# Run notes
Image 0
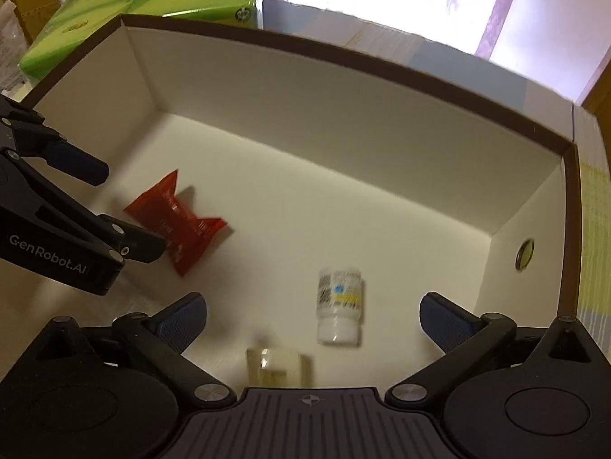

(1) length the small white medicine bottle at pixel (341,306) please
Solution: Best guess, 4.7 cm.
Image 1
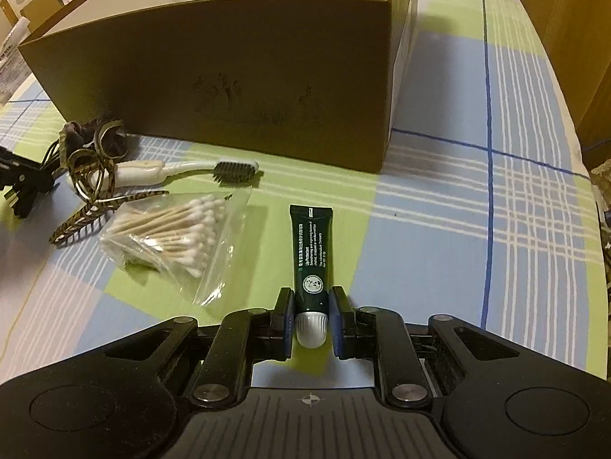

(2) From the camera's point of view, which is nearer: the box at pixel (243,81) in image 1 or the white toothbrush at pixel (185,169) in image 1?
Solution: The nearer one is the box.
